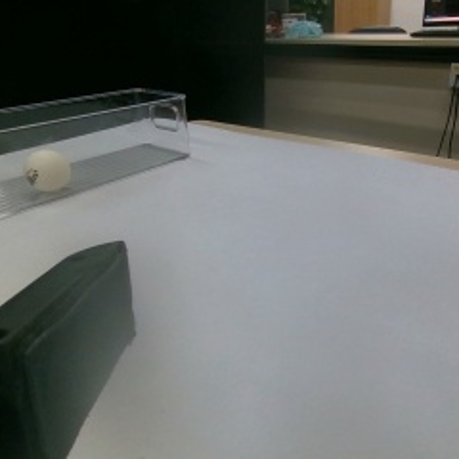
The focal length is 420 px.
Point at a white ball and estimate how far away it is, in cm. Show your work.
Position in the image: (48, 171)
Opposite edges: (47, 150), (47, 190)
Apparent size = 190 − 150 = 40 px
Real size ≈ 3.7 cm
Distance = focal length × real size / apparent size = 420 × 3.7 / 40 = 38.9 cm
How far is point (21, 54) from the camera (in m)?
0.850
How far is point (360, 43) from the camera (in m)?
1.575
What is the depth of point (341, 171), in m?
0.443
